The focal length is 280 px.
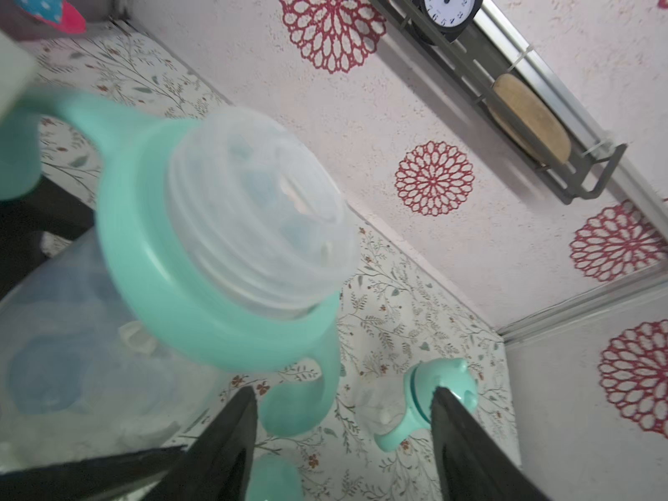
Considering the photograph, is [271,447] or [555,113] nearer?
[271,447]

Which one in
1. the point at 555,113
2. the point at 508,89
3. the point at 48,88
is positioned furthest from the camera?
the point at 555,113

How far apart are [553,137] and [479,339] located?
1.580ft

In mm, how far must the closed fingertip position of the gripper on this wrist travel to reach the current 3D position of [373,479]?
394

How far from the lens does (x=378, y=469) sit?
1.335 ft

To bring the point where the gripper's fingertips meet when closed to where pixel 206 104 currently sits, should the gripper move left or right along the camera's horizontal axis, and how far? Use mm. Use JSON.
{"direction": "left", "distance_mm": 269}

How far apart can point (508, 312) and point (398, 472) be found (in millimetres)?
554

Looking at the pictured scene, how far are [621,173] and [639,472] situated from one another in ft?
1.543

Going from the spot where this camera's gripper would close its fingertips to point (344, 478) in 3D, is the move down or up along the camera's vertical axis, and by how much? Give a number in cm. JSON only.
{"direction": "down", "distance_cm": 23.3}

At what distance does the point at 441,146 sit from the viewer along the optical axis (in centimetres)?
59.1

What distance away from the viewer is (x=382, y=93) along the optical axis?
571mm

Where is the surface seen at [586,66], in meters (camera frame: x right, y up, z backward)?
(0.414, 0.281, -0.437)

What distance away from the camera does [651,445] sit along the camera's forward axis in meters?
0.453

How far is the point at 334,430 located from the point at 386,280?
0.310 metres

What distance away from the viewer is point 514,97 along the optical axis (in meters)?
0.402

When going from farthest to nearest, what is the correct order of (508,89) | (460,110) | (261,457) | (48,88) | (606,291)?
(606,291), (460,110), (508,89), (261,457), (48,88)

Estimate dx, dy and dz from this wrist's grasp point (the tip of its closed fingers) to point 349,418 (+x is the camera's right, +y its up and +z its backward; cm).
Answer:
(2.0, -18.4, -32.6)

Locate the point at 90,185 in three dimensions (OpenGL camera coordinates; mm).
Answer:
(-328, 83, -390)

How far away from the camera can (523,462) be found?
0.594m

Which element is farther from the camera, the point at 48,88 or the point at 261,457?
the point at 261,457

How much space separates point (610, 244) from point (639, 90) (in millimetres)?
296

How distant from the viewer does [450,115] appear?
0.554 meters

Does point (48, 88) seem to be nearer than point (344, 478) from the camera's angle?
Yes

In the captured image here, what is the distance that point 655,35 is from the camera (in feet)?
1.296

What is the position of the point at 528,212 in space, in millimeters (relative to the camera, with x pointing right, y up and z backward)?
(436, 80, -608)

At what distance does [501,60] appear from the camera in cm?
44.4
